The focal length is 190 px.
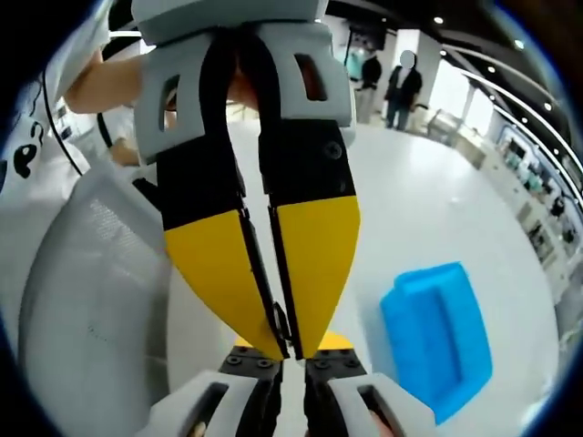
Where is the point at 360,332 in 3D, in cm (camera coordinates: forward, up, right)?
(18.5, -11.3, 7.3)

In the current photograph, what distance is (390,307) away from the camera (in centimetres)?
18.1

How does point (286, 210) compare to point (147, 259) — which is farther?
point (147, 259)

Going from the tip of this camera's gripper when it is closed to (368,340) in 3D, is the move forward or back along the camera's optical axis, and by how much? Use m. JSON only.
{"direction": "forward", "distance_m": 0.053}

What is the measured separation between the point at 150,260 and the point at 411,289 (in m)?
0.360

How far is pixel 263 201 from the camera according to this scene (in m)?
0.304

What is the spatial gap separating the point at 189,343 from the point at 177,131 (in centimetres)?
20.5

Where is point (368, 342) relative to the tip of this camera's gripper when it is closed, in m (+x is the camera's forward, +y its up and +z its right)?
(0.051, -0.062, 0.078)

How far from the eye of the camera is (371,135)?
568 millimetres

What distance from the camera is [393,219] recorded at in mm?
303

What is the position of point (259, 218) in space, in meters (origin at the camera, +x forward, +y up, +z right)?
(0.281, 0.020, -0.052)

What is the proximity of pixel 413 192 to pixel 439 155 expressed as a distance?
45.5 cm

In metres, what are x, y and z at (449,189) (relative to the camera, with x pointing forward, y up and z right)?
(0.409, 0.119, 0.441)

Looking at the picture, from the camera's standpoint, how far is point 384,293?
21.7 cm

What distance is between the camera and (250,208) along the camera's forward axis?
292 millimetres

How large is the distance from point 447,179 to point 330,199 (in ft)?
2.086

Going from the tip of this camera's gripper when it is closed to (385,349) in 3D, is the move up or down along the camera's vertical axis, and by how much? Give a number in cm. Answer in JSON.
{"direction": "down", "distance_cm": 7.1}

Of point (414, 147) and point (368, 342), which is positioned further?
point (414, 147)

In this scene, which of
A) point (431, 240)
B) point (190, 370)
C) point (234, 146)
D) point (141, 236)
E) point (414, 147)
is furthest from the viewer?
point (414, 147)

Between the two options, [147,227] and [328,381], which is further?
[147,227]

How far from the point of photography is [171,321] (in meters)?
0.171

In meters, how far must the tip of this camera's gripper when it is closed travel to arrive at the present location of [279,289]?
0.091

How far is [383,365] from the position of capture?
0.158 meters

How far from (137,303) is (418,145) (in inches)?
36.57

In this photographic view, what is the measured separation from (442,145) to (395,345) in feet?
3.358

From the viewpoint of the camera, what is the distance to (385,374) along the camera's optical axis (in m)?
0.151

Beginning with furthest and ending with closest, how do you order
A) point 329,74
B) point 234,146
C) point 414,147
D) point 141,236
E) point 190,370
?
point 414,147 → point 234,146 → point 141,236 → point 190,370 → point 329,74
